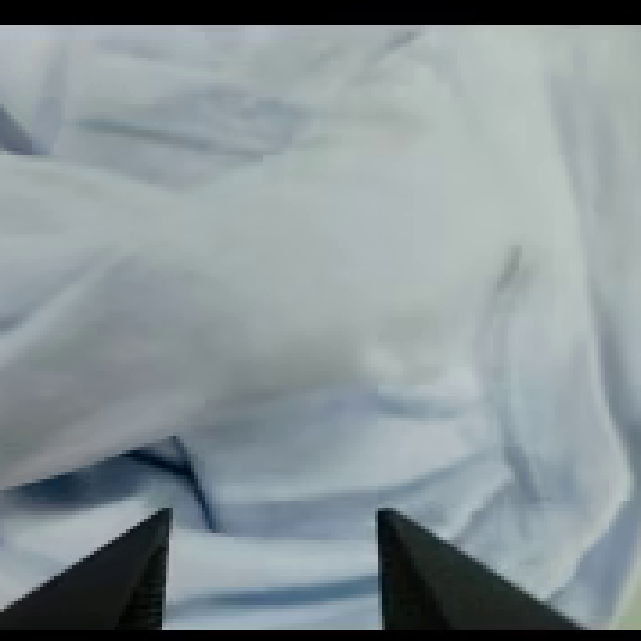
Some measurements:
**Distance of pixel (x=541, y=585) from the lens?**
about 26.8 centimetres

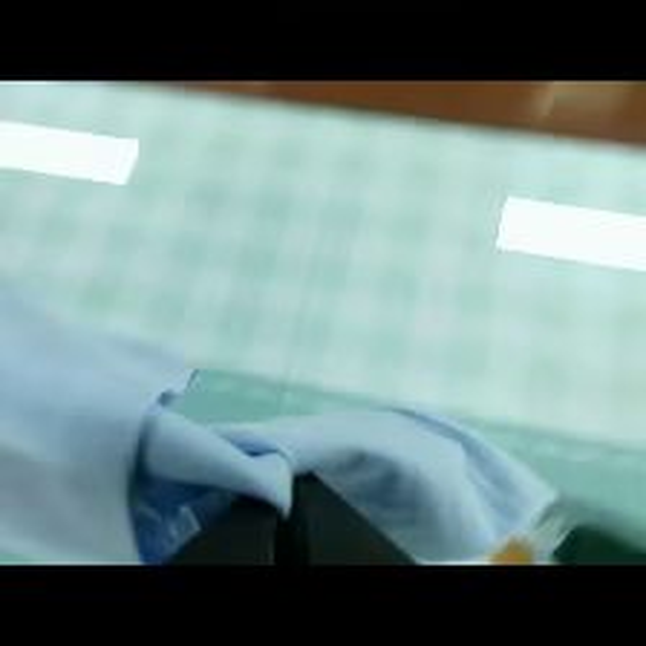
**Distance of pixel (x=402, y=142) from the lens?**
about 77.9 centimetres

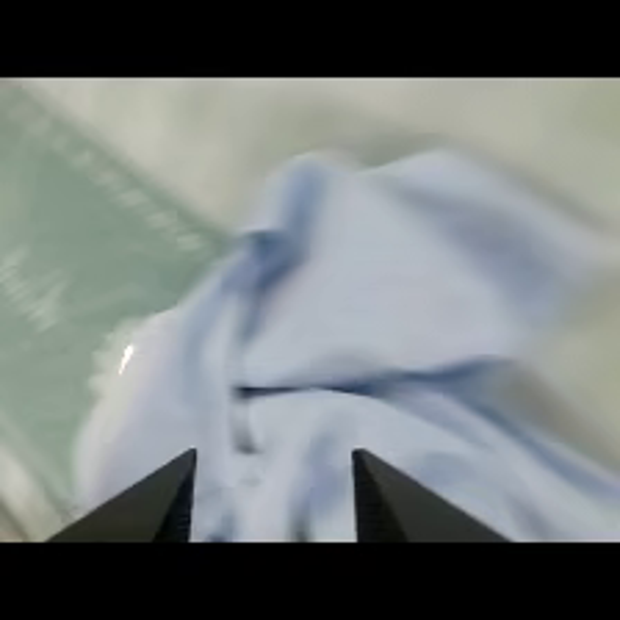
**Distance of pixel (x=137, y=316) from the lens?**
about 44.7 centimetres

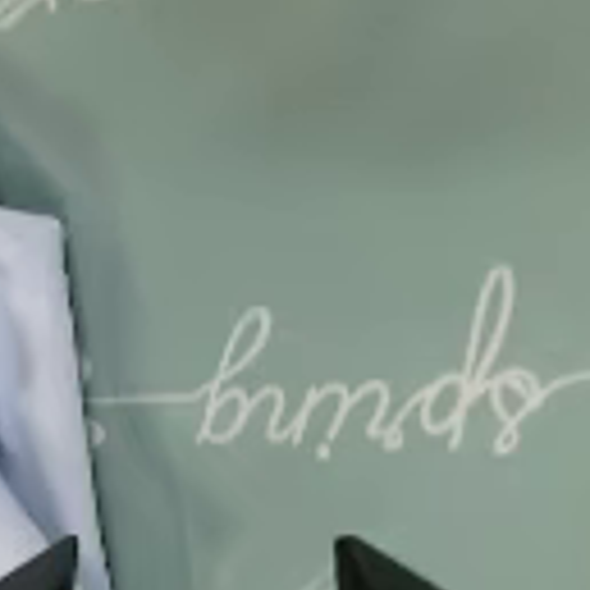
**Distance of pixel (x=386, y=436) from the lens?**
about 27.3 centimetres

